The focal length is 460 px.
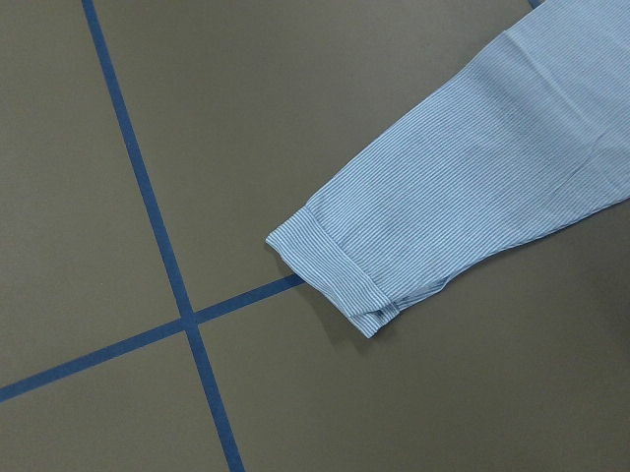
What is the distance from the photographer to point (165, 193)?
0.38 meters

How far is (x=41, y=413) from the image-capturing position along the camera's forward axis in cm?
33.6

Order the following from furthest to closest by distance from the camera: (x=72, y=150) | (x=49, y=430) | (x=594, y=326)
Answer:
(x=72, y=150)
(x=594, y=326)
(x=49, y=430)

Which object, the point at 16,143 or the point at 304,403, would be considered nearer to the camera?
the point at 304,403

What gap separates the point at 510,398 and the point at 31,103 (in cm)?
46.7

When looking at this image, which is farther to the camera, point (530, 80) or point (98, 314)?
point (530, 80)

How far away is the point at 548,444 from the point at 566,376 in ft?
0.17

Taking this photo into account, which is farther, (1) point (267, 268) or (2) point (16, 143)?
(2) point (16, 143)

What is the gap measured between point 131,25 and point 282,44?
142 millimetres

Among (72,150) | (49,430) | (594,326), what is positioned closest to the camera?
(49,430)

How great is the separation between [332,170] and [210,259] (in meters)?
0.13

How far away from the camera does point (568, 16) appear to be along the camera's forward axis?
0.43 meters

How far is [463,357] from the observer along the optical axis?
34.9 centimetres

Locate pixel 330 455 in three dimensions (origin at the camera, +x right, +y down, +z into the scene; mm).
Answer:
(11, 157, 330)

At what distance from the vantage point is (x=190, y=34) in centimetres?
42.4

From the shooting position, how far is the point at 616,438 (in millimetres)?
334

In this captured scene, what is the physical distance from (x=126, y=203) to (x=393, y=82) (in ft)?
0.84

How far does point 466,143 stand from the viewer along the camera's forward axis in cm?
39.3

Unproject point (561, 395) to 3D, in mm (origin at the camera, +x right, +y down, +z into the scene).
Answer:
(184, 118, 342)

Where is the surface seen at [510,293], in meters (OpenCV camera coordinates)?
(0.154, 0.044, 0.363)

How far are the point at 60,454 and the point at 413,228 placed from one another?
0.31 m

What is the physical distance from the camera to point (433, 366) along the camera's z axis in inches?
13.68

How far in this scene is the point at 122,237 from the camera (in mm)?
372
